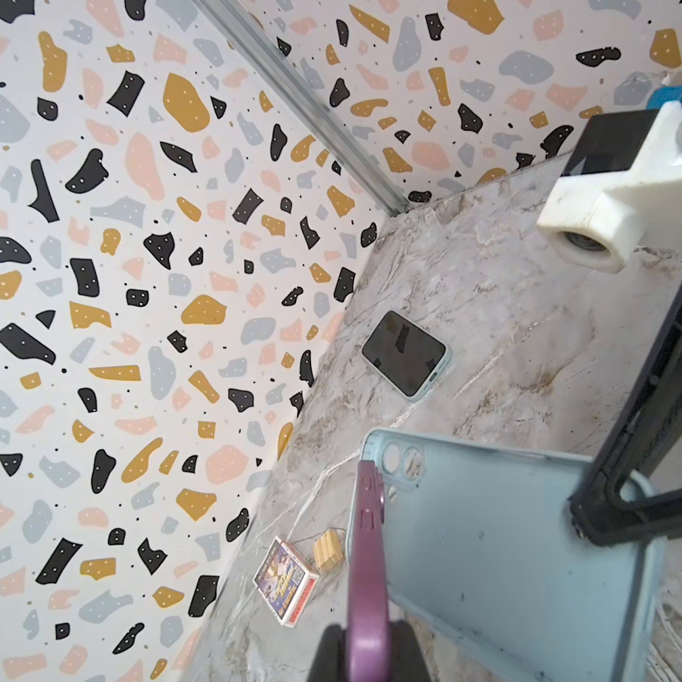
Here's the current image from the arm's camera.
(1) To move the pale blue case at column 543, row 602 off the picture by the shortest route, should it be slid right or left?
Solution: right
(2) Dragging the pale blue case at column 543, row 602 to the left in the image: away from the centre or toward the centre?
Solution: toward the centre
